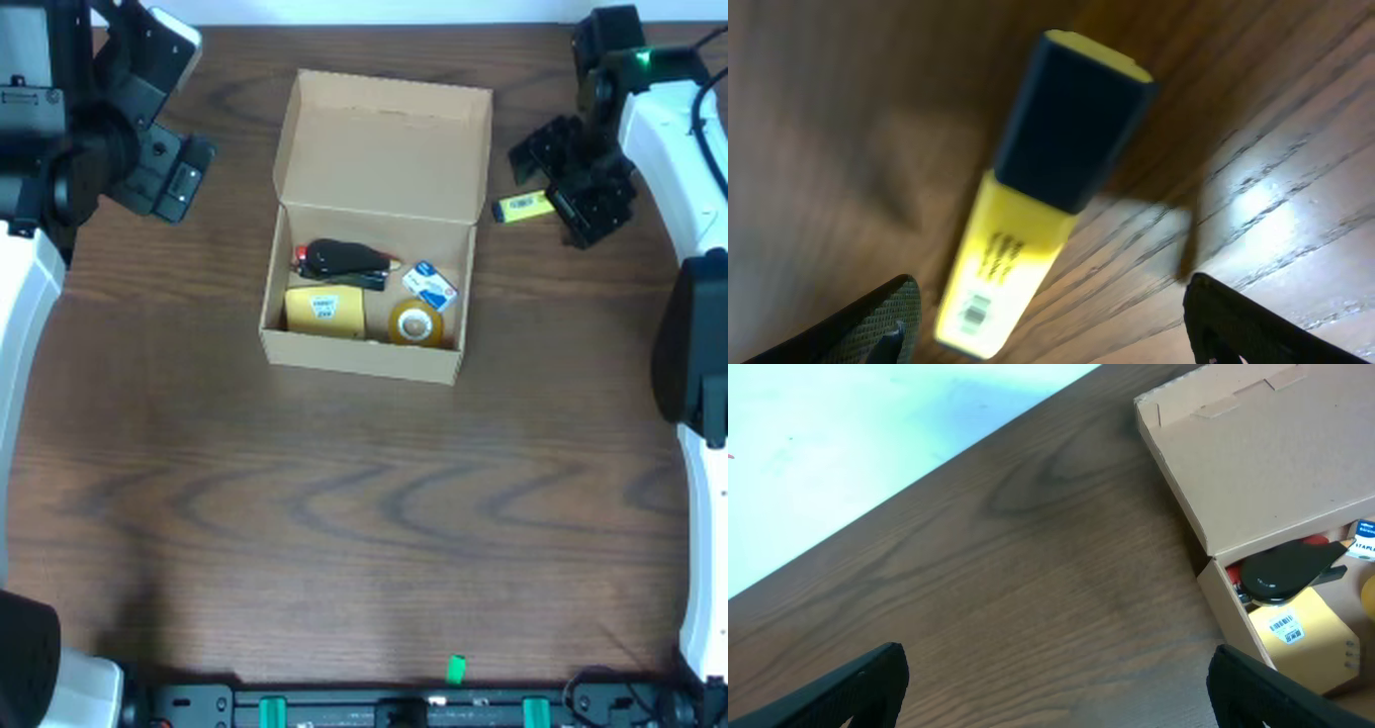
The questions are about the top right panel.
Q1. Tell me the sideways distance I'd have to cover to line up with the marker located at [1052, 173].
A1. 0.1 centimetres right

